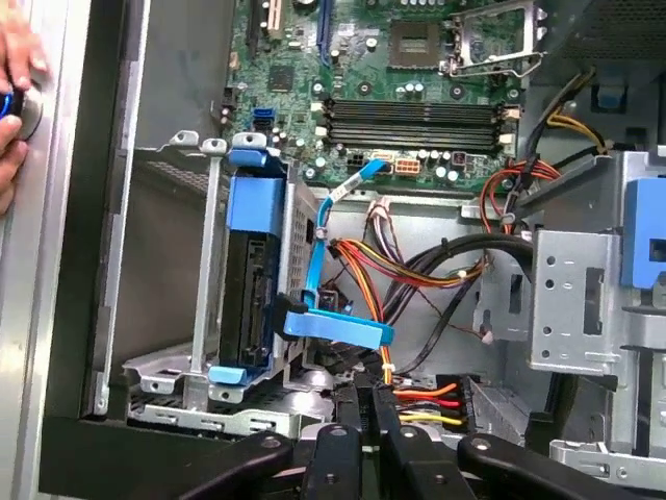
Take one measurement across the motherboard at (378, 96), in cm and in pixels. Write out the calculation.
True span: about 24.3 cm
Endpoints: (224, 96), (520, 96)
Span in the image = 520 - 224 = 296 px
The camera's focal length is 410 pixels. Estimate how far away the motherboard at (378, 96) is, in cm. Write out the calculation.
Depth = focal length * true span / span in the image = 410 * 24.3 / 296 = 33.7 cm
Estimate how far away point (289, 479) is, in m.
0.103
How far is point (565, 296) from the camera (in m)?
0.176
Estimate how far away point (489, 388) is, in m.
0.314
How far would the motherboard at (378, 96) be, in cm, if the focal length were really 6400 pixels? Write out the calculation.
Depth = focal length * true span / span in the image = 6400 * 24.3 / 296 = 525.4 cm
